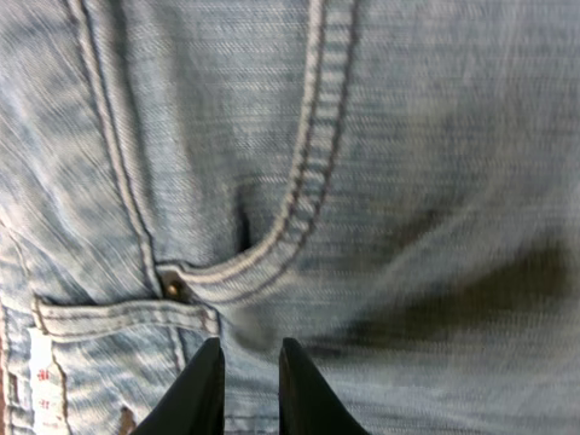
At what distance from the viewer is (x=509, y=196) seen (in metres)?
0.11

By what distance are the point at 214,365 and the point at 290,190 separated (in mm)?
49

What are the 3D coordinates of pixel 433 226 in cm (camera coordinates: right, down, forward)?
(4.0, 0.3, 11.4)

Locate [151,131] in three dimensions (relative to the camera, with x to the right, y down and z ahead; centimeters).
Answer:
(-3.6, -2.3, 10.0)

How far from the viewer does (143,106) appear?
0.320 ft

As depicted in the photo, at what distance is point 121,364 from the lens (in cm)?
12.8

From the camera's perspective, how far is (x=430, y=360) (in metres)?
0.13

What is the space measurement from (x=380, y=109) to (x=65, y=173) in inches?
3.38

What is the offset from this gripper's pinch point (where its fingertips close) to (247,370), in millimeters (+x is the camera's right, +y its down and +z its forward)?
(-5, 17, 36)

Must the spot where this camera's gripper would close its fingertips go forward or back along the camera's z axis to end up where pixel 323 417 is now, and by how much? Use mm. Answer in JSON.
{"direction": "back", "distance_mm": 33}

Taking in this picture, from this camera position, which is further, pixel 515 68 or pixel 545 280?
pixel 545 280

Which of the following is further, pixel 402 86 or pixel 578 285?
pixel 578 285

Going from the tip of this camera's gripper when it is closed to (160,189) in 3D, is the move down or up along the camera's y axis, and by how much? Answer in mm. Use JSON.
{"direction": "up", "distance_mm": 42}

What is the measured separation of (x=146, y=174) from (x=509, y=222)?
10.1 centimetres

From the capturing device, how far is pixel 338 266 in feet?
0.38

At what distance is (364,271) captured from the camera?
0.12 m

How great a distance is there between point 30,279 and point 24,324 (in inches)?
0.65

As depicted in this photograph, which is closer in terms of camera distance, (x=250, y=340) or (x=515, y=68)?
(x=515, y=68)

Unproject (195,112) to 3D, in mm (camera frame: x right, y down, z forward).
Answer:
(-25, -27, 99)

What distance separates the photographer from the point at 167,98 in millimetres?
97

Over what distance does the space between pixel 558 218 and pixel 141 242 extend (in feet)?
0.38

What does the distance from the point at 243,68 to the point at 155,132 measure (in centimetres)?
2.8

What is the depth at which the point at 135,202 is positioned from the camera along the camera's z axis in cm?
10.6

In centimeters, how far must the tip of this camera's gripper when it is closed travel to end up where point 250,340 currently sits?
3.1

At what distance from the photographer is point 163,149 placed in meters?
0.10
